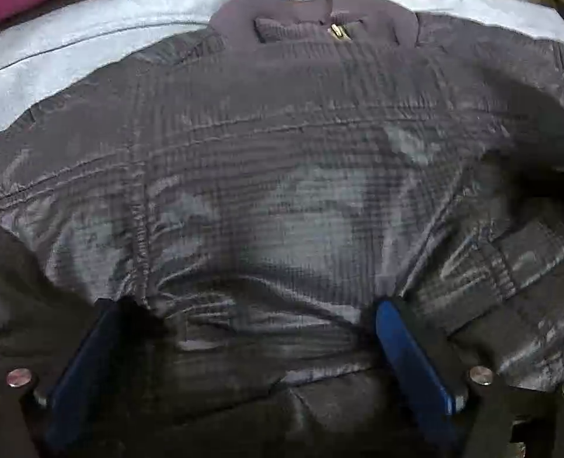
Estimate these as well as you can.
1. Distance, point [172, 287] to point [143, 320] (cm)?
My estimate is 1.5 cm.
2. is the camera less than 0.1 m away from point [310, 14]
No
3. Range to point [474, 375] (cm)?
Point [474, 375] sits about 7.0 cm away.
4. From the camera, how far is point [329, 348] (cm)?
The camera is 10.7 cm from point [329, 348].
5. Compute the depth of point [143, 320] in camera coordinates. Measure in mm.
Around 109 mm.
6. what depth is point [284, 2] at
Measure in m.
Maybe 0.251 m.
